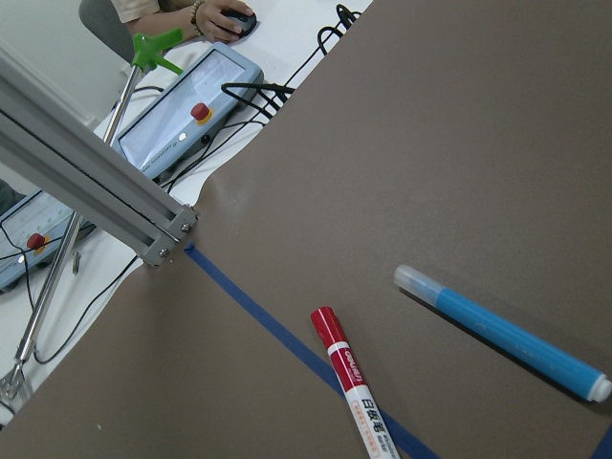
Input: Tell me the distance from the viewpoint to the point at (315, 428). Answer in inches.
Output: Approximately 11.1 inches.
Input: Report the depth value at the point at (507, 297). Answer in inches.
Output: Approximately 10.6 inches.
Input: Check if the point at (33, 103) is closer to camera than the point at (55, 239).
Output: Yes.
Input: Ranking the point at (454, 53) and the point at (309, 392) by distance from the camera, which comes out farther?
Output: The point at (454, 53).
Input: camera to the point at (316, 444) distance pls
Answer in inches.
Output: Approximately 10.9 inches.
